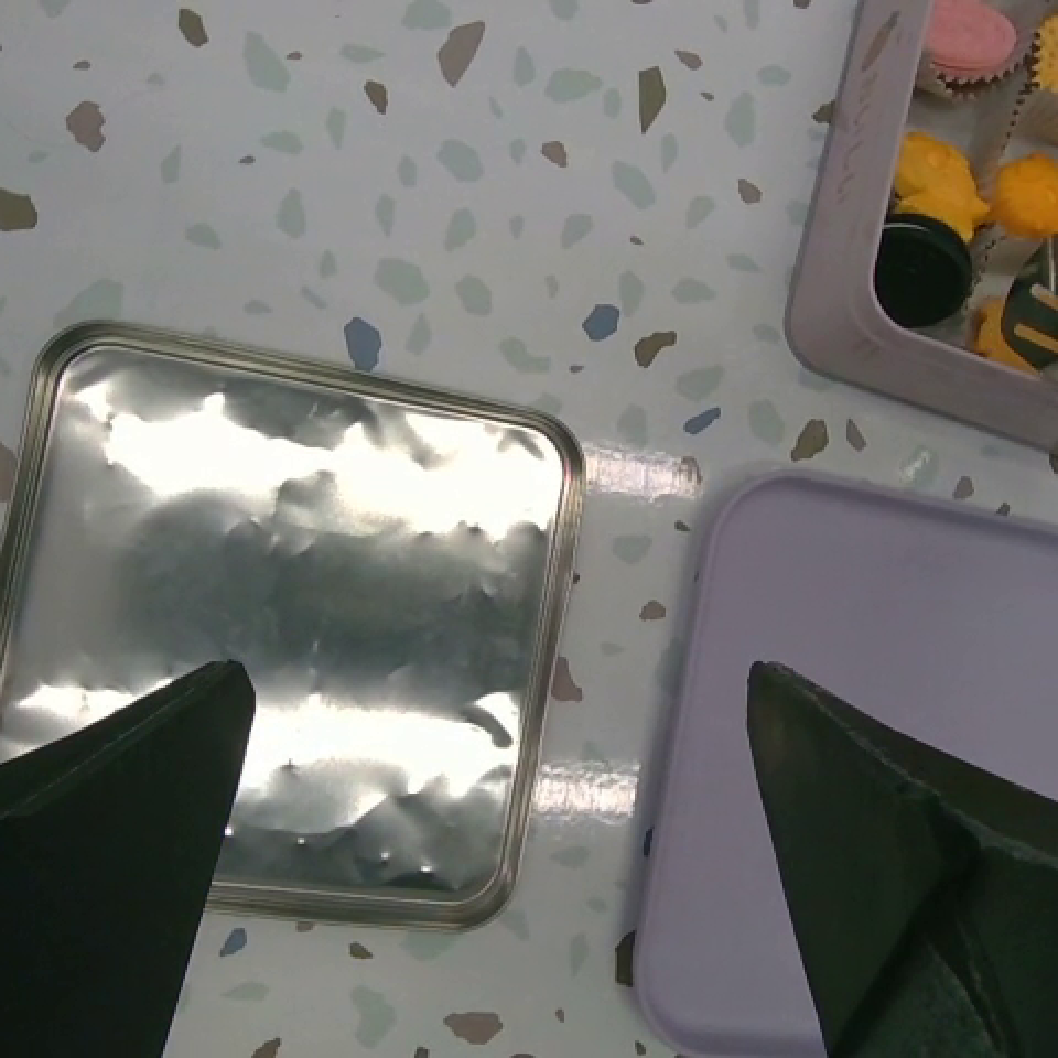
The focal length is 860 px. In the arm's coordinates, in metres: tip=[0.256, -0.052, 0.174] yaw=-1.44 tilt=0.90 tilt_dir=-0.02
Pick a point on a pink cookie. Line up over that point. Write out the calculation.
Pink cookie: pixel (973, 38)
Spot straight below the gripper: (430, 625)
Offset right in the image ≈ 0.203 m
Offset up in the image ≈ 0.223 m
Image right, in the arm's axes = (cos(yaw), sin(yaw)) = (cos(-1.44), sin(-1.44)) = (0.130, -0.991)
Image up, in the arm's axes = (-sin(yaw), cos(yaw)) = (0.991, 0.130)
Move = offset right × image right + offset up × image up = 0.203 × (0.130, -0.991) + 0.223 × (0.991, 0.130) = (0.247, -0.172) m
New position = tip + move = (0.256, -0.052) + (0.247, -0.172) = (0.503, -0.224) m
Length of the move = √(0.247² + (-0.172)²) = 0.301 m
Already lined up (within 0.02 m)? 0.301 ≥ 0.02, so no
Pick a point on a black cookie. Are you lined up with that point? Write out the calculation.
Black cookie: pixel (922, 274)
Spot straight below the gripper: (430, 625)
Offset right in the image ≈ 0.172 m
Offset up in the image ≈ 0.126 m
Image right, in the arm's axes = (cos(yaw), sin(yaw)) = (cos(-1.44), sin(-1.44)) = (0.130, -0.991)
Image up, in the arm's axes = (-sin(yaw), cos(yaw)) = (0.991, 0.130)
Move = offset right × image right + offset up × image up = 0.172 × (0.130, -0.991) + 0.126 × (0.991, 0.130) = (0.147, -0.154) m
New position = tip + move = (0.256, -0.052) + (0.147, -0.154) = (0.403, -0.206) m
Length of the move = √(0.147² + (-0.154)²) = 0.213 m
Lined up (within 0.02 m)? 0.213 ≥ 0.02, so no
